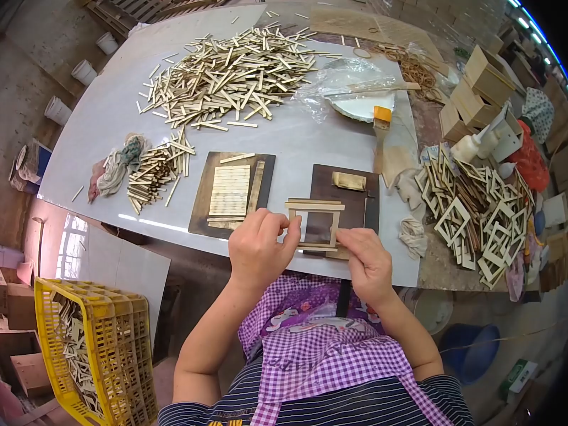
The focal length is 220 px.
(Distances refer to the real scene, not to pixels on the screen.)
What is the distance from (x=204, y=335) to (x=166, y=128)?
1.768 ft

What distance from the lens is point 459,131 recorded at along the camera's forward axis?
40.2 centimetres

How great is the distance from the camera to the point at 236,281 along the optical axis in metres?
0.289

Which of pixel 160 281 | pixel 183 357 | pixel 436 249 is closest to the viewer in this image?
pixel 183 357

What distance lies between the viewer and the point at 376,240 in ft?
1.017

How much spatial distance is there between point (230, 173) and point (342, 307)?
38.6 centimetres

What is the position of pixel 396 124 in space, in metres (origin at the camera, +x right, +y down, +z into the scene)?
(0.295, -0.226, 0.480)

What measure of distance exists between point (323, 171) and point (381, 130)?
0.529 feet

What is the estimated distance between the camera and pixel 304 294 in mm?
513

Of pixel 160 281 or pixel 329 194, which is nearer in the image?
pixel 329 194

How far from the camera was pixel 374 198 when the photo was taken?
0.420 meters

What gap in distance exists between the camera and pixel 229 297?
11.57 inches

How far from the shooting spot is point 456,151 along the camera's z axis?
41.8 centimetres

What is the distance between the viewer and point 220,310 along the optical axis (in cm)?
29.2

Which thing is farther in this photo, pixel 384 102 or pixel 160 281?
pixel 160 281

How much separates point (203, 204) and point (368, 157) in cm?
37.7

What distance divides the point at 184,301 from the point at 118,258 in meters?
0.466

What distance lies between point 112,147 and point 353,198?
0.712m

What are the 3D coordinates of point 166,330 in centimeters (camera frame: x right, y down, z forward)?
(-64.6, 66.5, 96.5)

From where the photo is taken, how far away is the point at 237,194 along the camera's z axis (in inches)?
17.41

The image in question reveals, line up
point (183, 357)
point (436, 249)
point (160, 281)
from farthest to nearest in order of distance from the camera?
point (160, 281)
point (436, 249)
point (183, 357)

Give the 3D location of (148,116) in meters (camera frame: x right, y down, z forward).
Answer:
(-0.414, -0.307, 0.538)

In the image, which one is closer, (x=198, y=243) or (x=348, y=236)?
(x=348, y=236)
